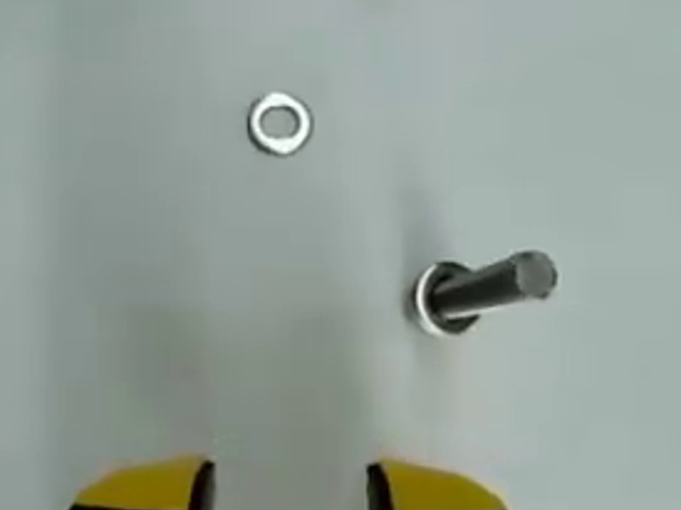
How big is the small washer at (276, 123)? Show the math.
Actual size ≈ 1.8 cm
Edges: (248, 123), (310, 123)
Size in pixels = 310 - 248 = 62 px
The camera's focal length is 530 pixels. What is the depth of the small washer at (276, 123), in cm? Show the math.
Distance = focal length · actual size / size in pixels = 530 · 1.8 / 62 = 15.4 cm
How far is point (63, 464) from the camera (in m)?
0.133
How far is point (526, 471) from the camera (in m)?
0.132
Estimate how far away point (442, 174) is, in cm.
15.0
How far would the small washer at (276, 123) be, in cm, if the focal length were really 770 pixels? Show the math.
Distance = focal length · actual size / size in pixels = 770 · 1.8 / 62 = 22.4 cm
